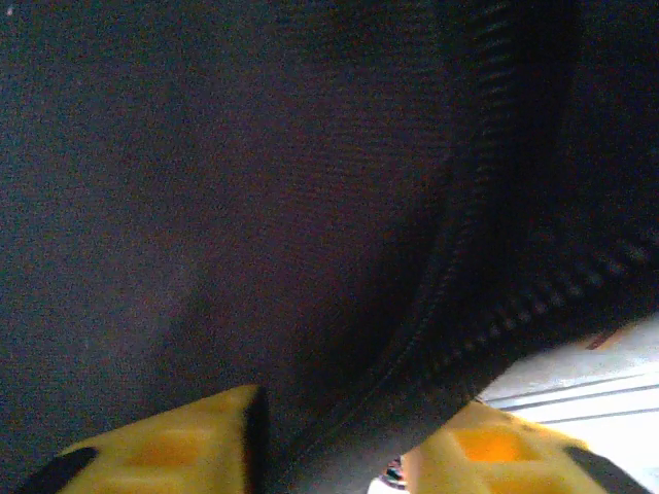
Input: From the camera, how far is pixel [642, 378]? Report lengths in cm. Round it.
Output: 24 centimeters.
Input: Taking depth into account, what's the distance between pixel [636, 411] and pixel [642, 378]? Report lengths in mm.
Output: 41 millimeters.
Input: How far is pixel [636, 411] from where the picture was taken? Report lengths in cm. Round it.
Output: 26 centimeters.
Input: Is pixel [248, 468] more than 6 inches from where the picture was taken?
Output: No.
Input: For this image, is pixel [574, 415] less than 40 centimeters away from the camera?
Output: Yes.
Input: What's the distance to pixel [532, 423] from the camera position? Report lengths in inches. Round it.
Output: 3 inches.
